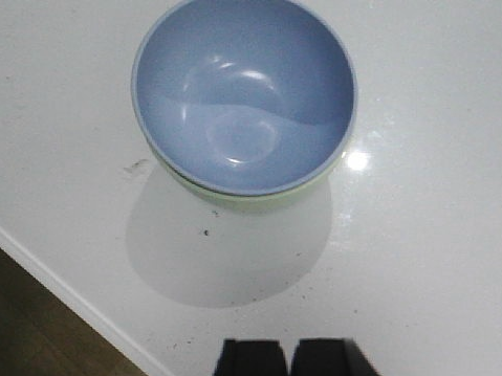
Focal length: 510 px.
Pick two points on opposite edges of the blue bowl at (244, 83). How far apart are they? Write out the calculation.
Real size ≈ 13.4 cm
Edge pixels: (133, 97), (354, 97)
Size in the image = 354 − 133 = 221 px
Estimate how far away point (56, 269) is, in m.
0.343
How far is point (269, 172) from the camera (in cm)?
35.3
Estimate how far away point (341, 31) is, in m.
0.427
